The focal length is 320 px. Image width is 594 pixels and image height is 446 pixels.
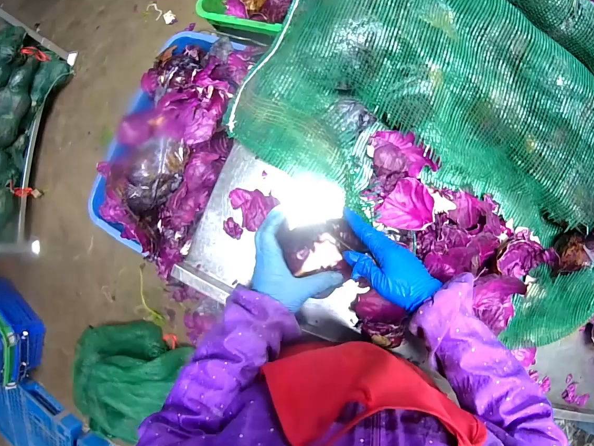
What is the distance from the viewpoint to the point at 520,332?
444 mm

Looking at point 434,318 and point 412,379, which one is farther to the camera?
point 434,318

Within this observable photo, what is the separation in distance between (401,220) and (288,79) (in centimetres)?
27.1

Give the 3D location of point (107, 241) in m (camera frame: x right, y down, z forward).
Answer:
(-0.863, 0.089, 1.285)

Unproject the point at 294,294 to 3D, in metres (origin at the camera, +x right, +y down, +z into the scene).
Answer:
(-0.004, 0.090, 0.401)

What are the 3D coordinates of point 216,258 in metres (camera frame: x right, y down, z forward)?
(-0.136, 0.060, 0.529)

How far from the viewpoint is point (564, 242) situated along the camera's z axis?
41.3 cm

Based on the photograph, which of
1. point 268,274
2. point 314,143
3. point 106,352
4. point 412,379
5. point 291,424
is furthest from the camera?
point 106,352

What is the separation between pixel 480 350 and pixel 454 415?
9.1cm

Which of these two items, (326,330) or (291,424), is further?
(326,330)

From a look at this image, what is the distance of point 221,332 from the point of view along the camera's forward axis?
1.270ft

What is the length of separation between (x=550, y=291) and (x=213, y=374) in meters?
0.53

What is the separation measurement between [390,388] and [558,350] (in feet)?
1.70

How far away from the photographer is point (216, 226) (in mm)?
531

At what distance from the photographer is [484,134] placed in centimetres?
41.5

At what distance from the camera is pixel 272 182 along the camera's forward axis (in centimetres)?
52.5

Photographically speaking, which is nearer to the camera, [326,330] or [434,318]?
[434,318]

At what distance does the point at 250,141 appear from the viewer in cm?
48.7

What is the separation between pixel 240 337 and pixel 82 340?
1.33 m

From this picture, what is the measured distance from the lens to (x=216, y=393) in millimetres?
334

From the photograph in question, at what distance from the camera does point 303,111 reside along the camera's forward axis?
0.46 metres

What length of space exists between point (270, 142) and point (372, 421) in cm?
39.9

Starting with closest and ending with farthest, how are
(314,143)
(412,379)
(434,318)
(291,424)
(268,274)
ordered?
(291,424), (412,379), (434,318), (268,274), (314,143)
